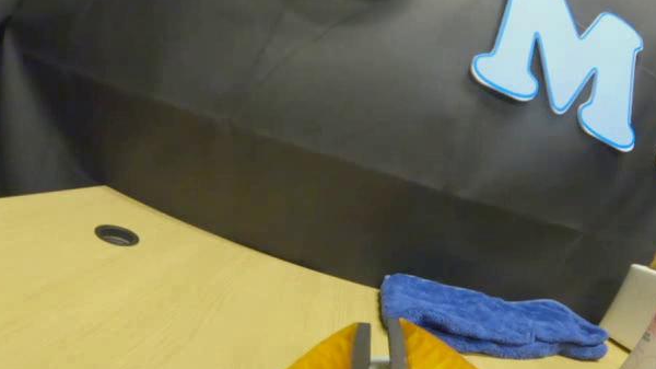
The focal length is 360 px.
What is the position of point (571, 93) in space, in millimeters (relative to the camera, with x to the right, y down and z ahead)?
(418, -179, 480)

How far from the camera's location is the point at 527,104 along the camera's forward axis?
19.15 inches

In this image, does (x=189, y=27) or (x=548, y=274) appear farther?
(x=548, y=274)

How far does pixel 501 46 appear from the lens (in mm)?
477

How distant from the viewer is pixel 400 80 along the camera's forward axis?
48.6 centimetres

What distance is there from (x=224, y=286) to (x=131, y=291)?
0.12m

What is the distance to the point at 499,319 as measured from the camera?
15.79 inches

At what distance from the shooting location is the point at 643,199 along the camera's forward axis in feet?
1.64

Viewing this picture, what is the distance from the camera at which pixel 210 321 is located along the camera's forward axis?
280mm

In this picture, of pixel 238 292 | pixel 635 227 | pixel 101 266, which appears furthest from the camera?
pixel 635 227

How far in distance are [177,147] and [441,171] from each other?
403mm

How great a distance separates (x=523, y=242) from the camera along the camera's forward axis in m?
0.51

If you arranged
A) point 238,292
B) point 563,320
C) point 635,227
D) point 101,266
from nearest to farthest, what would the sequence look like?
point 101,266 → point 238,292 → point 563,320 → point 635,227

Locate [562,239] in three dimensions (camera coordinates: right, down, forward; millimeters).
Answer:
(410, 116, 510)

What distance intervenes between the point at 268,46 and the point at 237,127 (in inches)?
5.64

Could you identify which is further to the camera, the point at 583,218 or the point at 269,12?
the point at 583,218

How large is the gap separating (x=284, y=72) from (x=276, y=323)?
375 millimetres

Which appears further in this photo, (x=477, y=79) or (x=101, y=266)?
(x=477, y=79)

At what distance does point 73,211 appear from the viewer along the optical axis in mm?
376

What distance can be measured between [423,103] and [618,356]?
58.4cm

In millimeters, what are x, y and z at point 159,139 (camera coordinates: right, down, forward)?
(-266, -76, 498)

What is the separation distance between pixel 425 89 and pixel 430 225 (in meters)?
0.23

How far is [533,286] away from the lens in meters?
0.52
